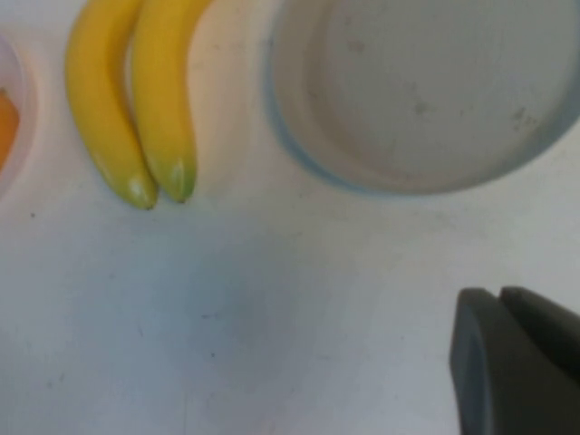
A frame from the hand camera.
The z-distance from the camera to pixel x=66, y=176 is 38.6 cm.
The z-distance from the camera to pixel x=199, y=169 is 36.1 cm.
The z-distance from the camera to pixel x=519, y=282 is 28.8 cm.
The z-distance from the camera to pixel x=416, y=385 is 29.5 cm.
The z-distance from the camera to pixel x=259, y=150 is 35.2 cm.
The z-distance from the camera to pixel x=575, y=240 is 28.3 cm.
